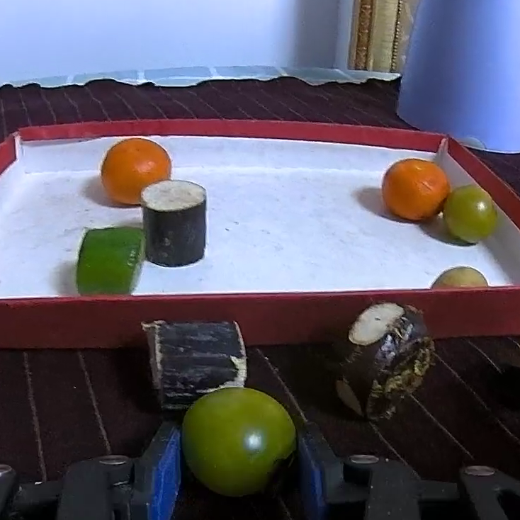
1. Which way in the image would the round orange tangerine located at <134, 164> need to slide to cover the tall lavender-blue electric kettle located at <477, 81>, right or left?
right
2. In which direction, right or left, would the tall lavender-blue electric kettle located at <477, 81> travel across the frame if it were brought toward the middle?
left
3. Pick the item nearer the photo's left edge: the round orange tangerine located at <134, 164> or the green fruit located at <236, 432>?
the round orange tangerine
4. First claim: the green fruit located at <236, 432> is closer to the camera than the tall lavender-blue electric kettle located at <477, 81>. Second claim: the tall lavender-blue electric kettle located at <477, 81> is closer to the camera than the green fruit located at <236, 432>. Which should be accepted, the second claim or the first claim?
the first claim
